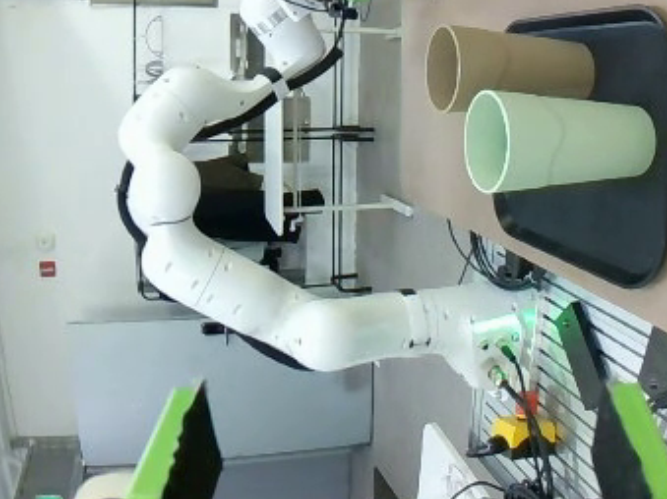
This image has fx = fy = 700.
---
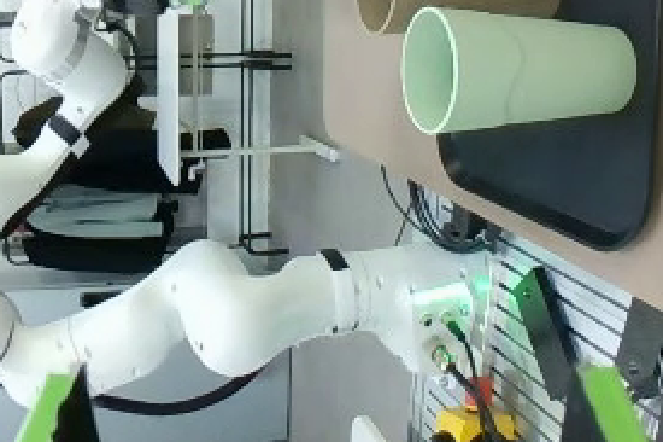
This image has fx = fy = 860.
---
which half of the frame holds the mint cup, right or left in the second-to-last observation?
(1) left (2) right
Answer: 2
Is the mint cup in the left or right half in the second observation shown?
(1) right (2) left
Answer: 1
